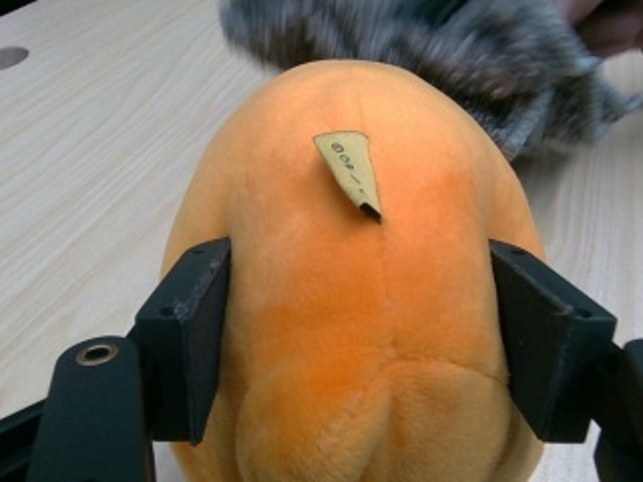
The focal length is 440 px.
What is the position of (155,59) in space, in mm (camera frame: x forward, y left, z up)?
(359, 138, 151)

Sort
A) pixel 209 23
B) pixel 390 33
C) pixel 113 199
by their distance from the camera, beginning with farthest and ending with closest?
1. pixel 209 23
2. pixel 113 199
3. pixel 390 33

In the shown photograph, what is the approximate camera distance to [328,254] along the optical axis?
75mm

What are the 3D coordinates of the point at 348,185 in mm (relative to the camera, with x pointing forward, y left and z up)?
(75, -5, 10)

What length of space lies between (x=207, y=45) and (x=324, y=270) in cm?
36.1

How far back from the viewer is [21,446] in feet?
0.200

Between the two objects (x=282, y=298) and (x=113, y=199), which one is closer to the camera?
(x=282, y=298)

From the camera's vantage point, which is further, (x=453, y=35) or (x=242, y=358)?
(x=453, y=35)

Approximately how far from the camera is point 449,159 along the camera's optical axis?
84mm

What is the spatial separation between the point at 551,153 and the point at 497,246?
201 mm

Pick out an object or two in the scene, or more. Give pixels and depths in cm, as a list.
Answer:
- small tan label [350,173]: 7.7 cm
- plush toy [360,332]: 7.1 cm

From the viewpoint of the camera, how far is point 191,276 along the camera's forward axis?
0.255ft

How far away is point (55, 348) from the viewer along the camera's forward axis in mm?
181

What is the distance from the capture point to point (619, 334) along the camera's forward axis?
0.178m

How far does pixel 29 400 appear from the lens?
166 mm

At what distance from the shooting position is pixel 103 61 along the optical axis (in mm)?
360

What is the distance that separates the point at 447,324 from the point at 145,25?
17.43 inches

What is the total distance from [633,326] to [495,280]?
0.135 meters
